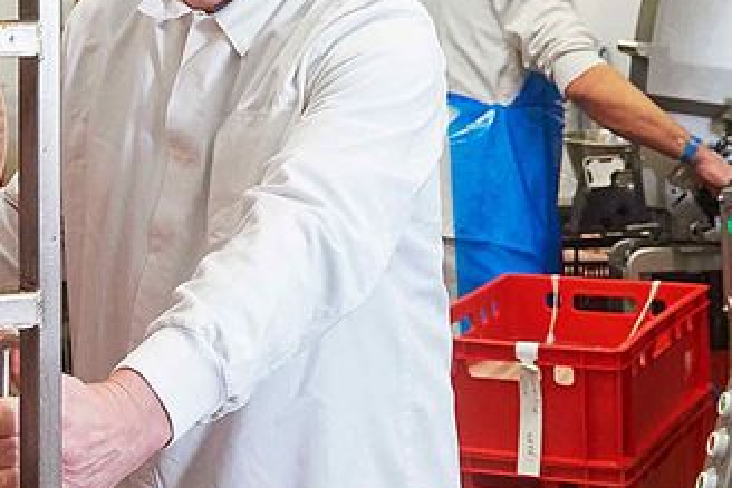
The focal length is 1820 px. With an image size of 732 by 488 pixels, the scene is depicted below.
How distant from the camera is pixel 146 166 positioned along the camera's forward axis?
2.03 meters

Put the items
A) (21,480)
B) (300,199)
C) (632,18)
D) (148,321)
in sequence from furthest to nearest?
(632,18)
(148,321)
(300,199)
(21,480)

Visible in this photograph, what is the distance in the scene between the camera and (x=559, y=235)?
457 cm

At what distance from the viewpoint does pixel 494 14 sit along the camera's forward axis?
436cm

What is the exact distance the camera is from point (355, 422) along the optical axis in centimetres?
192

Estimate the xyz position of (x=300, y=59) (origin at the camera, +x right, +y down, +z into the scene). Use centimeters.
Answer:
(-7, -19, 187)

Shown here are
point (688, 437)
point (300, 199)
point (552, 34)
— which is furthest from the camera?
point (552, 34)

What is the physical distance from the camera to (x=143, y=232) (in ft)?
6.59

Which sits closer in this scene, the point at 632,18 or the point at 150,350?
the point at 150,350

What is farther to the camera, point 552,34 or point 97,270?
point 552,34

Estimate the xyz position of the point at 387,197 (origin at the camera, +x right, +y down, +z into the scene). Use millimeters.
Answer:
(20, -44, 1717)

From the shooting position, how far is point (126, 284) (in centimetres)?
203

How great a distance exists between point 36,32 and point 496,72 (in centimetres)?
331

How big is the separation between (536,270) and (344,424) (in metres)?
2.60

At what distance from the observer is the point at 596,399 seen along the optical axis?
290 centimetres

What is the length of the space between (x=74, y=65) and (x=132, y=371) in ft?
2.89

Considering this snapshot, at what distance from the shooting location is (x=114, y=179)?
6.72 ft

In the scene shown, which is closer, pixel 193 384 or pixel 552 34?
pixel 193 384

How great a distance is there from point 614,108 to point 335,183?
2.65m

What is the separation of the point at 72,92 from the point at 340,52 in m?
0.45

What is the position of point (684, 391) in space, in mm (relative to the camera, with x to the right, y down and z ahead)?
(563, 260, 3316)

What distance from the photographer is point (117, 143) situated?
2.06 m

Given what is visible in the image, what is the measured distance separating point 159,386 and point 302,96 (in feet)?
1.86
